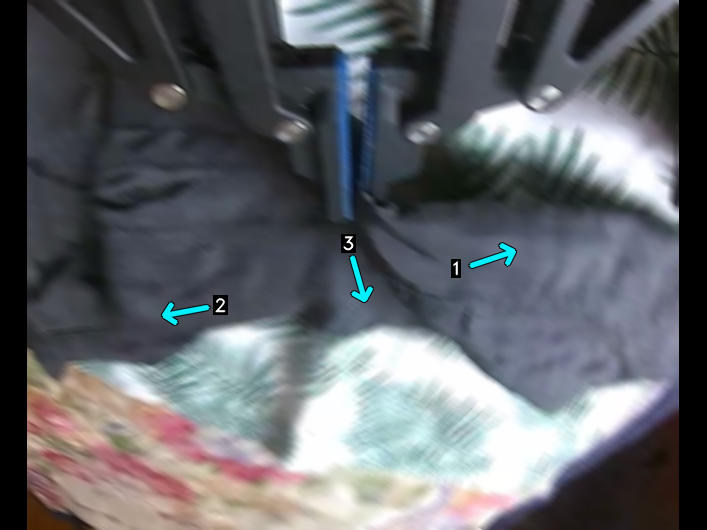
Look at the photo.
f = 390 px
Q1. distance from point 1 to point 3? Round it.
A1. 0.08 m

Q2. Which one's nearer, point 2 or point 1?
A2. Point 1

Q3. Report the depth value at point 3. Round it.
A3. 0.19 m

